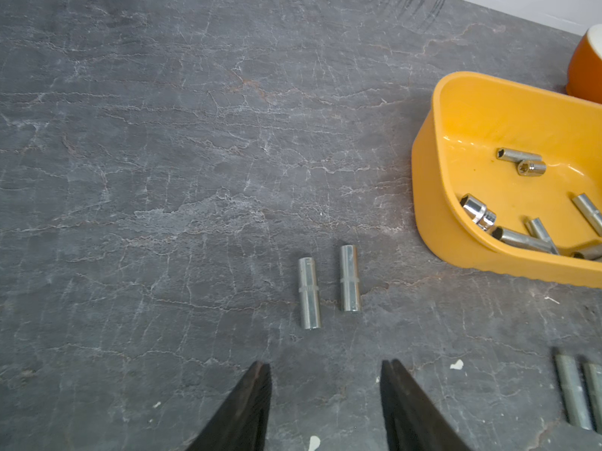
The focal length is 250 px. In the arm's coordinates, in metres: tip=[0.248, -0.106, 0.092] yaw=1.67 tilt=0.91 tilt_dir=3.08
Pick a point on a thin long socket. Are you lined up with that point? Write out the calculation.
Thin long socket: pixel (348, 251)
Where the gripper would land, going straight down: (299, 361)
Error right in the picture ≈ 0.034 m
Error up in the picture ≈ 0.073 m
Picture right, in the arm's axes = (cos(yaw), sin(yaw)) = (cos(1.67), sin(1.67)) = (-0.099, 0.995)
Picture up, in the arm's axes = (-sin(yaw), cos(yaw)) = (-0.995, -0.099)
Move = error right · picture right + error up · picture up = 0.034 · (-0.099, 0.995) + 0.073 · (-0.995, -0.099) = (-0.076, 0.027) m
New position = tip + move = (0.248, -0.106) + (-0.076, 0.027) = (0.172, -0.079) m
Length of the move = √((-0.076)² + 0.027²) = 0.081 m
Lined up (within 0.02 m)? 0.081 ≥ 0.02, so no
